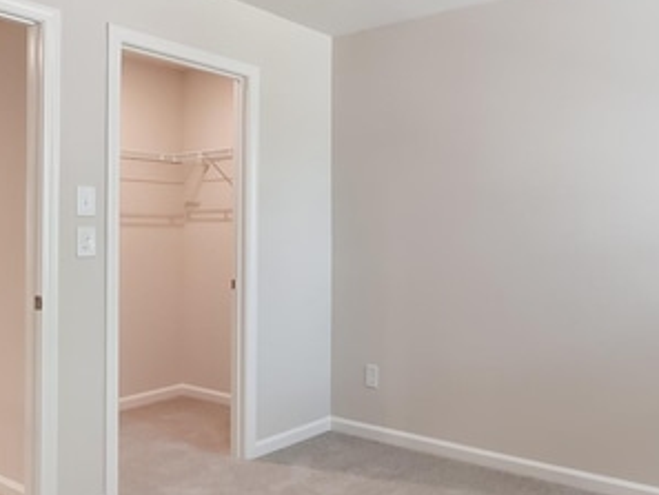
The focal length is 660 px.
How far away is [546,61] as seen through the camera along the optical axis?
9.96 ft

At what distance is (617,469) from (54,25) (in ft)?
9.86

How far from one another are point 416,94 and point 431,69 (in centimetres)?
16

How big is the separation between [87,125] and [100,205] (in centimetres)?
33

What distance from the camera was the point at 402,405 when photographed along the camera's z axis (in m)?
3.69

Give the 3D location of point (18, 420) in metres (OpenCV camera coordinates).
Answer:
(-1.32, 0.75, 3.17)

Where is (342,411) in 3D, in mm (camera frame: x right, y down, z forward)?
(102, 968, 3989)

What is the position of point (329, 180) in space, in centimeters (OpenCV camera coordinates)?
(2, -40, 399)

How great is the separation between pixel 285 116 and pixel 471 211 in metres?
1.17

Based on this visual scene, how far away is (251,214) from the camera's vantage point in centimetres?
355

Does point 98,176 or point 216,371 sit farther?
point 216,371

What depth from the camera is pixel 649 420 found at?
108 inches

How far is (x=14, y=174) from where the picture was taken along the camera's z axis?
127 inches

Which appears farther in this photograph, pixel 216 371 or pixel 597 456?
pixel 216 371

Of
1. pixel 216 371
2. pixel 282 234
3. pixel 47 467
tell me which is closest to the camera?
pixel 47 467

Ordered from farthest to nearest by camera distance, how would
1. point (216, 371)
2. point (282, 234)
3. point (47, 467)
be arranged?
1. point (216, 371)
2. point (282, 234)
3. point (47, 467)

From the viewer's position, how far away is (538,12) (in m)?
3.06

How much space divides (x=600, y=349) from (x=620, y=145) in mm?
935

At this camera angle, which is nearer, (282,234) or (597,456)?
(597,456)

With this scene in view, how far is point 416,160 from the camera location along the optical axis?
3.58m

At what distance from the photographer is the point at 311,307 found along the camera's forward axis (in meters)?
3.93

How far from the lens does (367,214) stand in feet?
12.5

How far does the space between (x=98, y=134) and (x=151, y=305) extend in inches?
87.0
